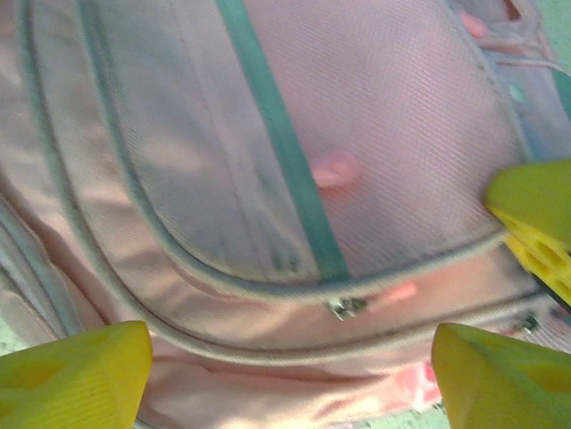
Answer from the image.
point x=290, y=74 distance from lens: 13.8 cm
measured depth of the backpack @ x=393, y=116: 13.5 cm
est. distance the backpack @ x=393, y=116 to point x=509, y=236: 6.2 cm
camera range to point x=39, y=374: 7.1 cm
point x=402, y=181 camera distance: 12.9 cm
